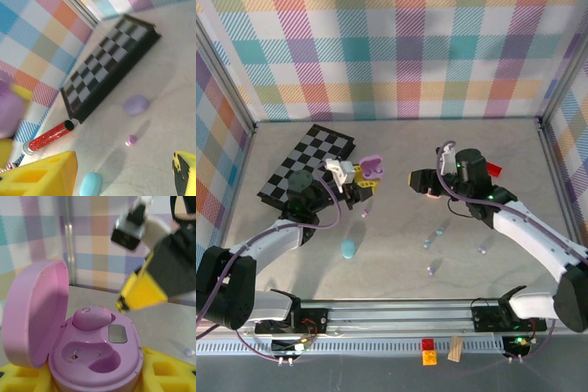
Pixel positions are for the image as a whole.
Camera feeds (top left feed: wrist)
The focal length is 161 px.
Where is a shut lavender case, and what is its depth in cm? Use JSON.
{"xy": [136, 104], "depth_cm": 36.5}
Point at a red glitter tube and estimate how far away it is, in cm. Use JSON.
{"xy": [50, 136], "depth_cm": 51.7}
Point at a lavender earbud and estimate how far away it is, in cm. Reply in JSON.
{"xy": [130, 140], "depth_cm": 34.9}
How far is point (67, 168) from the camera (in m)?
0.079
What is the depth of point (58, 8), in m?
0.678
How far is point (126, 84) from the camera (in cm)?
45.3
